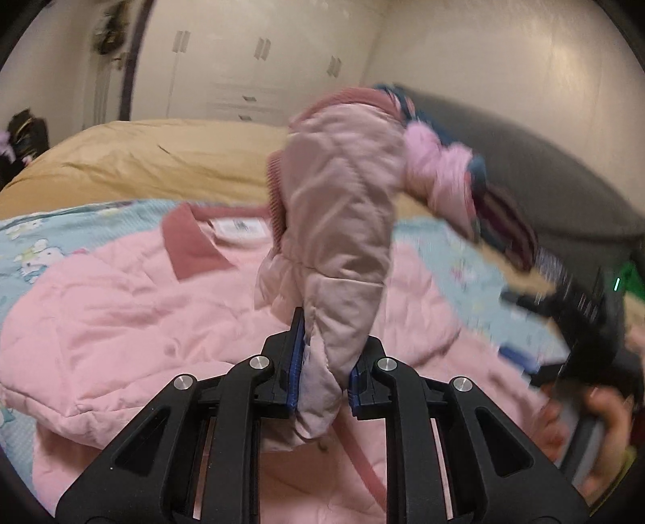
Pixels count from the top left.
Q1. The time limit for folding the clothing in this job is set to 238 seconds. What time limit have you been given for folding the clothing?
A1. The time limit is 238 seconds.

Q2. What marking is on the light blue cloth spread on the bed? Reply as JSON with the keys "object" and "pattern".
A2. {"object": "light blue cloth", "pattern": "small printed cartoon-like figures"}

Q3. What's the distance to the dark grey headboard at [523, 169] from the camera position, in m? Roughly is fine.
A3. 0.96 metres.

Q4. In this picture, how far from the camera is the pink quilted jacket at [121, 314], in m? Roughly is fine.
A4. 0.18 metres.

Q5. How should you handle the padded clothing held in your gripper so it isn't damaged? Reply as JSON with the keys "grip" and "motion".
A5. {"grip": "gentle but firm enough that the fabric does not slip", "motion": "move slowly and avoid pulling hard on the seams"}

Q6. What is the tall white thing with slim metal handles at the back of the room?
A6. A wardrobe or set of cupboards

